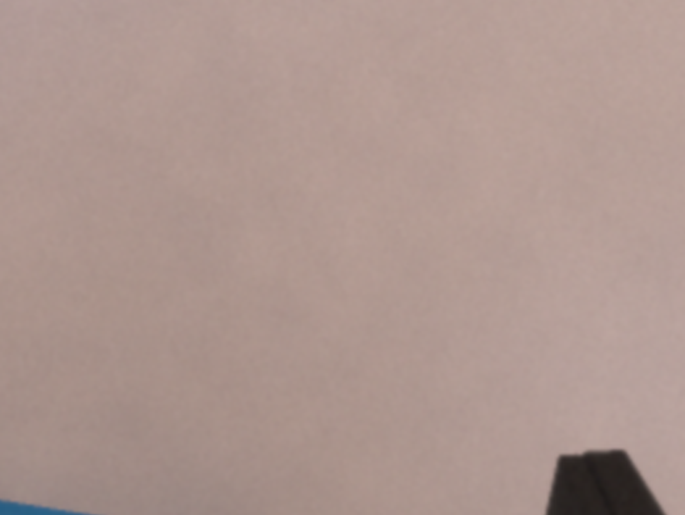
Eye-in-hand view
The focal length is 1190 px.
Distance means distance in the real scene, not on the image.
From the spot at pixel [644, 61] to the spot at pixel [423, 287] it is 0.058 m.
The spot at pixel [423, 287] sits 0.179 m from the camera.
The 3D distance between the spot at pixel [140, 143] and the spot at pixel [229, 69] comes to 0.020 m.
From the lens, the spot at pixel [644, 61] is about 0.204 m away.
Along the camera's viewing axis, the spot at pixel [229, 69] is 0.189 m out.
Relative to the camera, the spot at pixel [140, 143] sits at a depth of 0.180 m.
